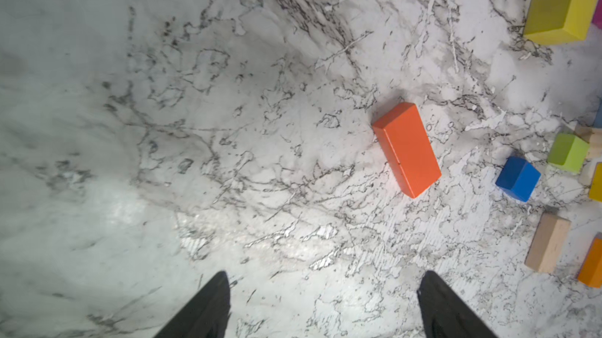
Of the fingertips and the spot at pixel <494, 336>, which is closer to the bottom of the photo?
the spot at pixel <494, 336>
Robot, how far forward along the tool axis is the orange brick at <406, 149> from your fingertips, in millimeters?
92 millimeters
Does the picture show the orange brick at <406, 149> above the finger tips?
yep
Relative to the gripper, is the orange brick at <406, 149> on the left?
nope
